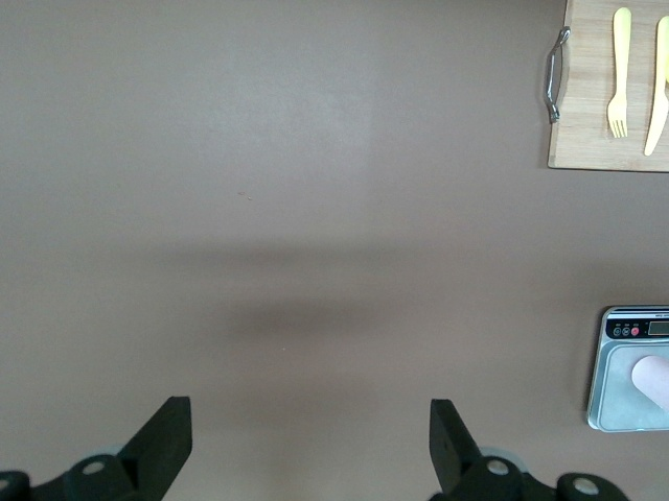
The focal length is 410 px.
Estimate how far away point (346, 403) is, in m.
0.599
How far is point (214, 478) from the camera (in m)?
0.601
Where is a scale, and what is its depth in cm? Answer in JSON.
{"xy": [630, 375], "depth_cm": 60.3}
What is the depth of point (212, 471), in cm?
59.9
